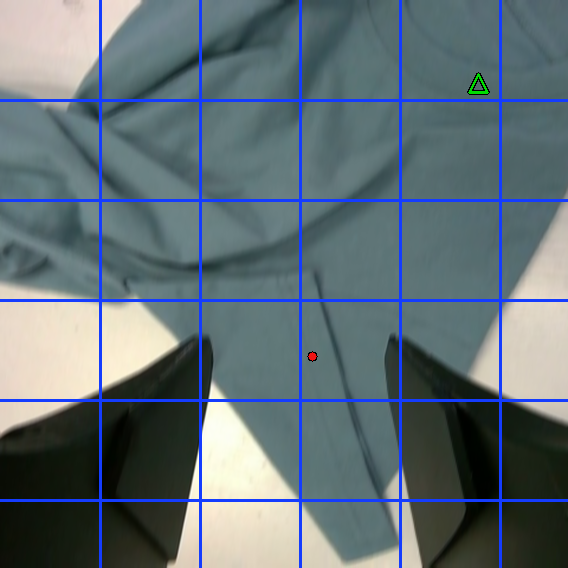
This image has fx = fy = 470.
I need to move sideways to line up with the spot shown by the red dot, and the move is one centimetre to the right.
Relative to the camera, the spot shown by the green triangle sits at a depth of twenty-eight centimetres.
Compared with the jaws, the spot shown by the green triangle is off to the right.
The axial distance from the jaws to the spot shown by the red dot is eight centimetres.
